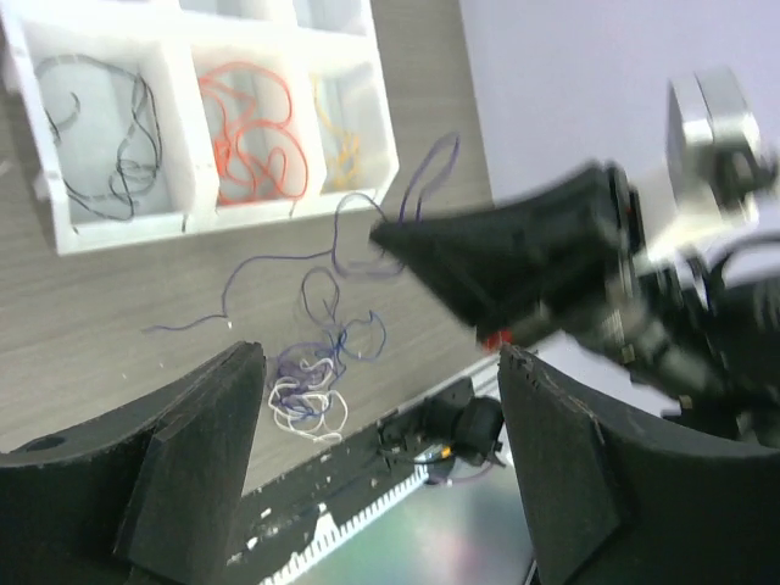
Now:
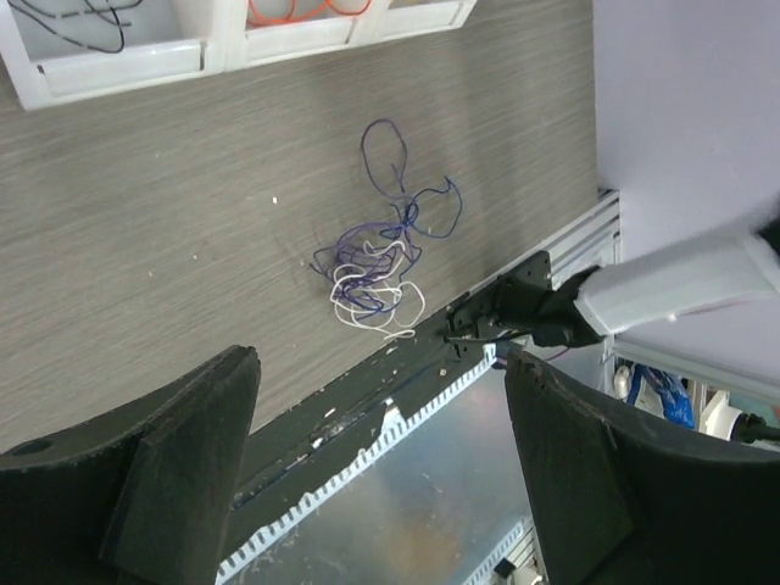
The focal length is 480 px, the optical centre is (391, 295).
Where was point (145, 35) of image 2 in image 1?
[147, 210]
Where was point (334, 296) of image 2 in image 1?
[272, 402]
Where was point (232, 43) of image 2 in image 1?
[205, 214]
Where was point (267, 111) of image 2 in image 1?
[229, 260]
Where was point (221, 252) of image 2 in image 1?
[182, 363]
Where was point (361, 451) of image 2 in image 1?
[294, 555]
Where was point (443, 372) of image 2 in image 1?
[374, 482]
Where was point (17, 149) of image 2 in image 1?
[45, 280]
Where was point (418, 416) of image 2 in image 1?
[351, 524]
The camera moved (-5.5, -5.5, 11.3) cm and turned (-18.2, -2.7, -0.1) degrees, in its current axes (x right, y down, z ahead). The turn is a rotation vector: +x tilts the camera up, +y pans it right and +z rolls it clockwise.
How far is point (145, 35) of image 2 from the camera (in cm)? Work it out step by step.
In image 1: (147, 210)
Lens distortion: small
Corrected for the turn = (147, 210) rotated by (18.2, 2.7, 0.1) degrees = (149, 41)
Shift in y = 41 - 35 = 6 px, too small to triangulate
Depth ≈ 31.3 cm
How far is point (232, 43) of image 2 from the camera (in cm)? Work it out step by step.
In image 1: (205, 214)
Lens distortion: small
Corrected for the turn = (205, 214) rotated by (18.2, 2.7, 0.1) degrees = (212, 45)
Shift in x = 212 - 232 = -20 px
Pixels from centre = 212 - 391 = -179 px
Depth = (focal length * move right - pixels from centre * move ahead) / shift = (480 * (-5.5) - (-179) * 11.3) / (-20) = (-2640 - (-2022.7)) / (-20) = -617.3 / (-20) = 30.9 cm
